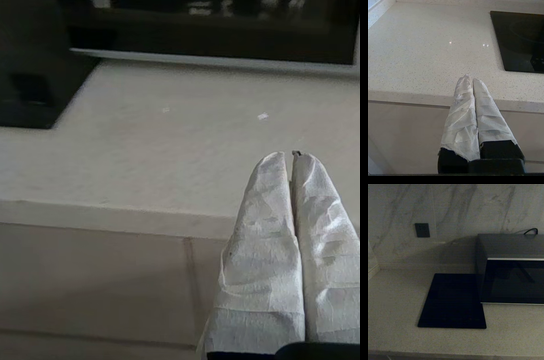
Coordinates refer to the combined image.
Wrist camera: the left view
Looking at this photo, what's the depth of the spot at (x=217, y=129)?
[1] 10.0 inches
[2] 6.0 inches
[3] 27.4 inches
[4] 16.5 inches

4

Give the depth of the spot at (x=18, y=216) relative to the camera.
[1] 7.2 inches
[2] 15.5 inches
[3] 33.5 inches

2

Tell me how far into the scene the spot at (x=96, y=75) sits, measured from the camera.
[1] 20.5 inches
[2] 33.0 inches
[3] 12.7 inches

1

